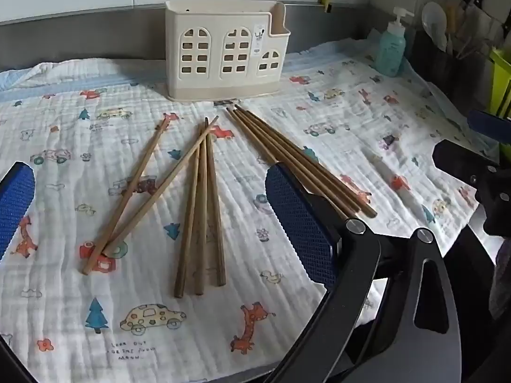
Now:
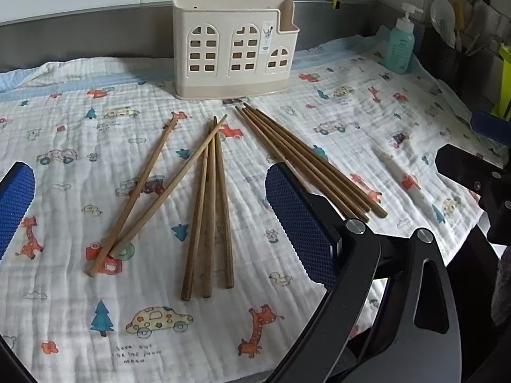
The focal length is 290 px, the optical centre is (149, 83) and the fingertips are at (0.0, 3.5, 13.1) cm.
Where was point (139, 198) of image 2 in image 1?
[132, 197]
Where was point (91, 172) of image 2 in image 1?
[85, 172]
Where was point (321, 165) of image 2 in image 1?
[311, 166]
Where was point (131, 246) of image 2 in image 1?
[124, 245]
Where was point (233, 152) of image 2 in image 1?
[225, 153]
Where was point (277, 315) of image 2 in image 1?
[269, 312]
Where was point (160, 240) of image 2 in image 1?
[153, 239]
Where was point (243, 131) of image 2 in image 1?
[234, 132]
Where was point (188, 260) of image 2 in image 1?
[180, 258]
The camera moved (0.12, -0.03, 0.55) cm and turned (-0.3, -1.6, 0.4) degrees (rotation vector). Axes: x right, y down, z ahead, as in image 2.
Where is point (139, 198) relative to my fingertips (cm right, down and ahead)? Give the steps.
Match in image 1: (132, 197)
Lens distortion: small
Corrected for the turn = (132, 197) rotated by (0.3, 1.6, -0.4) degrees = (141, 195)
Shift in y = 195 − 198 = -3 px, too small to triangulate
Depth ≈ 28.4 cm
Right of the camera ≈ -1.0 cm
Down from the camera ≈ 11.9 cm
From the fingertips = (right, down, depth) − fingertips = (-1.0, 11.9, 28.4) − (0.0, 3.5, 13.1) = (-1.0, 8.4, 15.3) cm
If I closed now, would that point be between the fingertips? no
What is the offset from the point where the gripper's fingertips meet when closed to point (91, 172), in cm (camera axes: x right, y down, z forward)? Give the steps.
Match in image 1: (85, 172)
Lens distortion: small
Corrected for the turn = (85, 172) rotated by (0.3, 1.6, -0.4) degrees = (94, 170)
Shift in x = 94 − 91 = 3 px, too small to triangulate
Depth ≈ 31.6 cm
Right of the camera ≈ -6.7 cm
Down from the camera ≈ 10.2 cm
From the fingertips = (right, down, depth) − fingertips = (-6.7, 10.2, 31.6) − (0.0, 3.5, 13.1) = (-6.7, 6.7, 18.5) cm
If I closed now, would that point be between the fingertips? no
